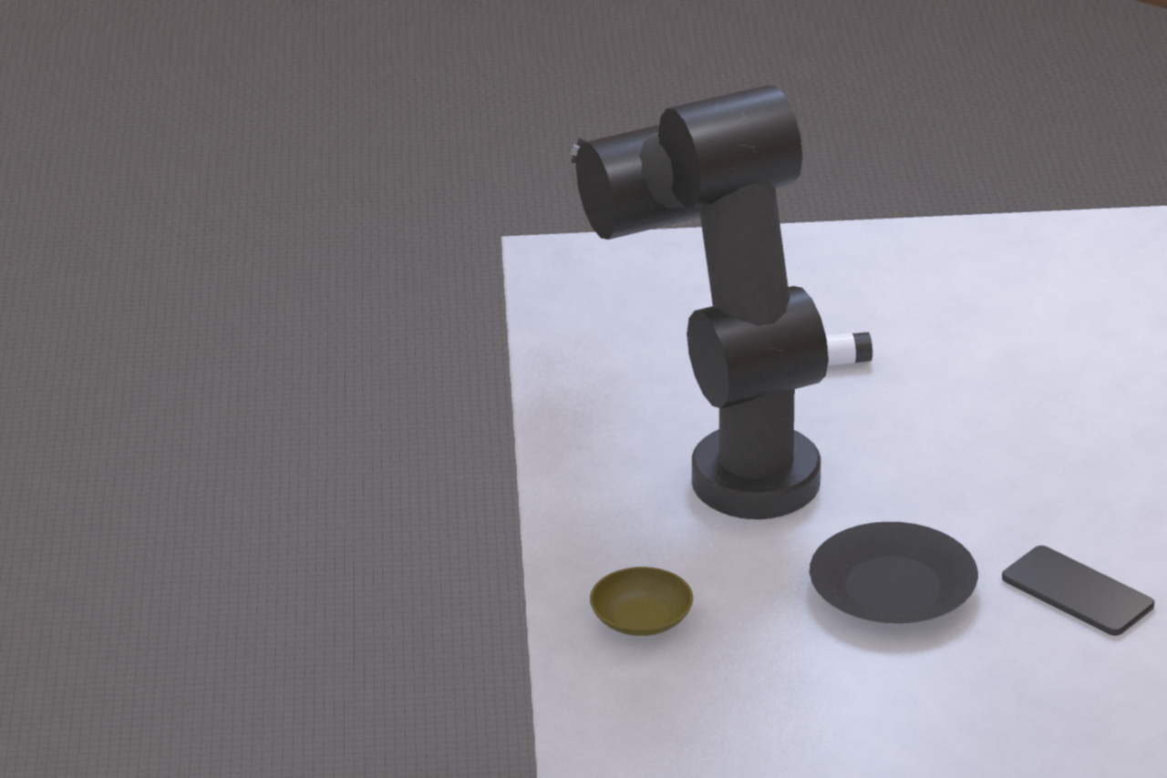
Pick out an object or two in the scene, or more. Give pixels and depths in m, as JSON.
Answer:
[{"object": "phone", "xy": [1078, 590], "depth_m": 3.539}, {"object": "bowl", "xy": [641, 600], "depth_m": 3.547}]

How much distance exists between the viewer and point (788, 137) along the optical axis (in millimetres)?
3521

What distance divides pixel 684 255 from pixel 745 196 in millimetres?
565

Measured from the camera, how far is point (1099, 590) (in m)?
3.539

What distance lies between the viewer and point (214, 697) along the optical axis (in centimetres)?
448.0

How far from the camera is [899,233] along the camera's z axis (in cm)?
412.4

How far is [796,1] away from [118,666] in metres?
2.026

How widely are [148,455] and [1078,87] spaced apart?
173.2 centimetres

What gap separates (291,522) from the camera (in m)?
4.787

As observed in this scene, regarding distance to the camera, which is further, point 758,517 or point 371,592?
point 371,592

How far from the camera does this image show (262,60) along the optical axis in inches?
230.82

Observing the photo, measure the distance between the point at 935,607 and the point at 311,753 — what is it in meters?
1.132

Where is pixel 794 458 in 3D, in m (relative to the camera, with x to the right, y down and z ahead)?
(0.222, 0.073, 3.693)

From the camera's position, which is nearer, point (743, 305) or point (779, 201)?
point (743, 305)

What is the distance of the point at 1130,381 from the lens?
3.861 m

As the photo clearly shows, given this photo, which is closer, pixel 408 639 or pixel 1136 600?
pixel 1136 600

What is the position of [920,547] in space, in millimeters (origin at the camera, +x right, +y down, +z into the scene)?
(345, 162, 3601)

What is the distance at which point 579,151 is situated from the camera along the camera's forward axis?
364.9cm
